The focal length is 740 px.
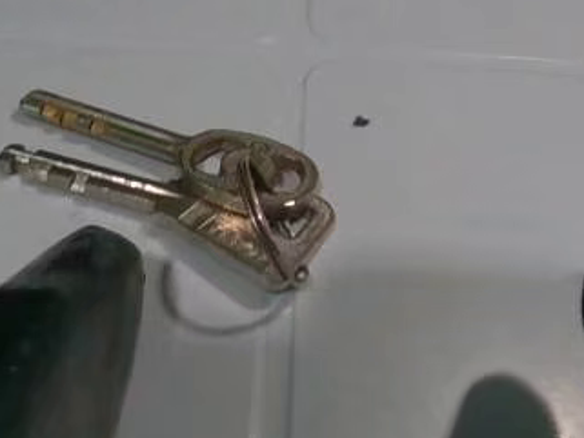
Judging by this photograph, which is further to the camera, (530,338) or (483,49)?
(483,49)

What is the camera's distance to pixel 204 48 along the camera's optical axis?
160mm

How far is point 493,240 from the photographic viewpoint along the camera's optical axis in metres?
0.133

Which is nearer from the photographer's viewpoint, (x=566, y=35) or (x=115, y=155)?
(x=115, y=155)

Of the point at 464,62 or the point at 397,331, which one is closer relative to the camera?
the point at 397,331

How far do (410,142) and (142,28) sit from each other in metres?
0.064

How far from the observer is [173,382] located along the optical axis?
10.7cm

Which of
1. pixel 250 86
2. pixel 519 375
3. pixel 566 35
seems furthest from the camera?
pixel 566 35

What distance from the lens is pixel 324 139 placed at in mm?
145

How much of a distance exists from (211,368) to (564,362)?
2.21 inches

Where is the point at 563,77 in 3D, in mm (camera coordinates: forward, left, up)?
(173, -64, 33)

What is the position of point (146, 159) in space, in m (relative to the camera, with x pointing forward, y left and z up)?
(0.135, 0.027, 0.011)

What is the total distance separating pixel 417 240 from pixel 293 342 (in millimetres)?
32

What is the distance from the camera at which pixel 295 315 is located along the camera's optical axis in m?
0.117

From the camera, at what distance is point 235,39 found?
164 millimetres

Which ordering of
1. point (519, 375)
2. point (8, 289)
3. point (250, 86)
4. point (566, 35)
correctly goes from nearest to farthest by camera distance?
point (8, 289)
point (519, 375)
point (250, 86)
point (566, 35)

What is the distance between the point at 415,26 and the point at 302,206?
7.4 cm

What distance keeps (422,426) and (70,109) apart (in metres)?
0.085

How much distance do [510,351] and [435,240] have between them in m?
0.024

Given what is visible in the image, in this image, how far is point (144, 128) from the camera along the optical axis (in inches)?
5.36

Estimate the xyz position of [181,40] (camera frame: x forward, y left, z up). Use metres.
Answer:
(0.161, 0.024, 0.039)

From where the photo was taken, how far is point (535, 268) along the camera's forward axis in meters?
0.130

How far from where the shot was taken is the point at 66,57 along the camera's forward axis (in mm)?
152
